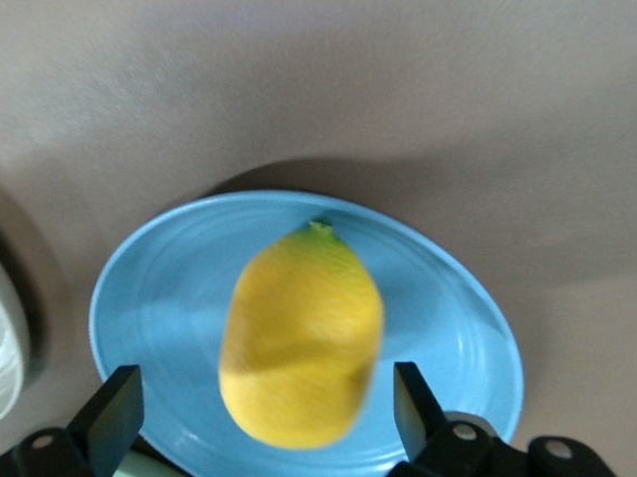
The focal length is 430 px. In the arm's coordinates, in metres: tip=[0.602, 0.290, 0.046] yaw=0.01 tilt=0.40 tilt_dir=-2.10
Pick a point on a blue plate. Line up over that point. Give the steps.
Blue plate: pixel (150, 299)
Where the gripper would land: (269, 369)
Gap right in the image ≈ -0.075 m
Gap up in the image ≈ -0.010 m, after correcting for the viewing angle (in raw pixels, the point is above the landing spot)
Image right, in the arm's axes = (cos(yaw), sin(yaw)) = (cos(0.01), sin(0.01)) = (1.000, 0.010)
Image up, in the arm's axes = (-sin(yaw), cos(yaw)) = (-0.010, 1.000)
Move = gap right * image right + gap up * image up = -0.075 * (1.000, 0.010) + (-0.010) * (-0.010, 1.000) = (-0.075, -0.011) m
Goal = tip + move = (0.602, 0.290) + (-0.075, -0.011) = (0.527, 0.279) m
Distance to move = sqrt((-0.075)^2 + (-0.011)^2) = 0.076 m
Lined up already (within 0.02 m)? 0.076 >= 0.02, so no
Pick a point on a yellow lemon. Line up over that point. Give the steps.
Yellow lemon: pixel (301, 334)
Where the gripper would land: (269, 369)
Gap right in the image ≈ 0.013 m
Gap up in the image ≈ 0.021 m
Image right, in the arm's axes = (cos(yaw), sin(yaw)) = (cos(0.01), sin(0.01)) = (1.000, 0.010)
Image up, in the arm's axes = (-sin(yaw), cos(yaw)) = (-0.010, 1.000)
Move = gap right * image right + gap up * image up = 0.013 * (1.000, 0.010) + 0.021 * (-0.010, 1.000) = (0.013, 0.021) m
Goal = tip + move = (0.602, 0.290) + (0.013, 0.021) = (0.615, 0.311) m
Distance to move = sqrt(0.013^2 + 0.021^2) = 0.025 m
Lined up already (within 0.02 m)? 0.025 >= 0.02, so no
